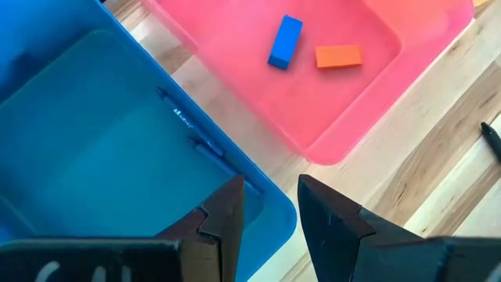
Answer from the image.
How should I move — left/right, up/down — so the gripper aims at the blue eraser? About 0.026 meters to the right and 0.074 meters up.
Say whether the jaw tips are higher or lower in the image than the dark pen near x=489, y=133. In the image, the jaw tips appear lower than the dark pen near x=489, y=133.
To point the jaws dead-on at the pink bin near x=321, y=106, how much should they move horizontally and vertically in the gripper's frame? That's 0.058 meters to the right and 0.004 meters up.
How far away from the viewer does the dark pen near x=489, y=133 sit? It's about 0.261 meters away.
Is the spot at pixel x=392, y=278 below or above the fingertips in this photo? In the photo, the spot at pixel x=392, y=278 is below the fingertips.
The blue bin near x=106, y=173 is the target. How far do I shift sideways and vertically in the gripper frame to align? The alignment correction needed for the blue bin near x=106, y=173 in the gripper's frame is 0.143 meters to the left and 0.049 meters down.
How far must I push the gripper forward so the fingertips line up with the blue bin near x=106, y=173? I'd say 0.109 meters.
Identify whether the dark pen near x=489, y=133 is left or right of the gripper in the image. Right, that's it.
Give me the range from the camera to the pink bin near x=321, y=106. About 0.251 meters from the camera.
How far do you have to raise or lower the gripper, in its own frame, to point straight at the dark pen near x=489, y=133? The up/down move of the end effector in its own frame that lines it up with the dark pen near x=489, y=133 is 0.024 meters down.
